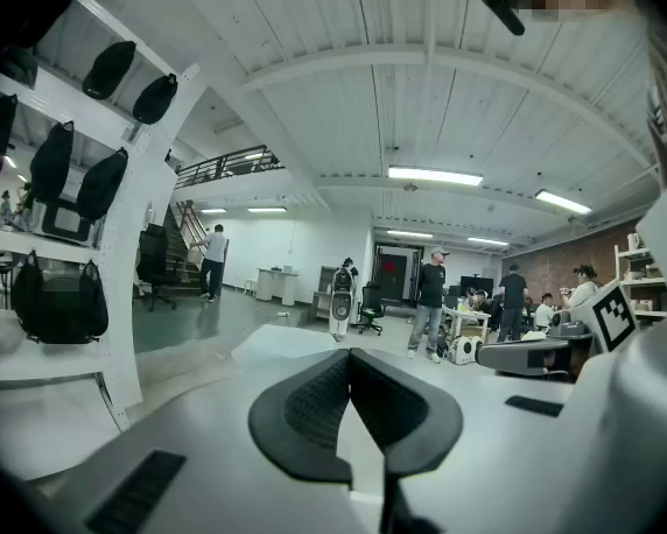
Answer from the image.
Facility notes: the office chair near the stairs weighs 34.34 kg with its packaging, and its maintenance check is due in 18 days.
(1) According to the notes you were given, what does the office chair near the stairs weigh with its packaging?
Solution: It weighs 34.34 kg with its packaging.
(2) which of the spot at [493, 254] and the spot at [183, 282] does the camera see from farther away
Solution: the spot at [493, 254]
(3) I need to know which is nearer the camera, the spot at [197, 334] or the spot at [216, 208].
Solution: the spot at [197, 334]
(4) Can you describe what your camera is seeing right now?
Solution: I see a large, white-ceilinged indoor workspace with several people standing or sitting around, a staircase and railing at the back left, shelves holding black bags on the left, and dark gripper jaws in the foreground.
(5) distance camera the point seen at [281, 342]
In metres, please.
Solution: about 0.99 m
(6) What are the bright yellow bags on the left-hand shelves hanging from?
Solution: The bags on the left-hand shelves are black, not bright yellow.
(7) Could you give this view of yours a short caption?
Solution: A gripper's wide-angle view of people at work in a spacious, brightly lit workshop.
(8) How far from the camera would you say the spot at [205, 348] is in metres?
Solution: about 1.50 m
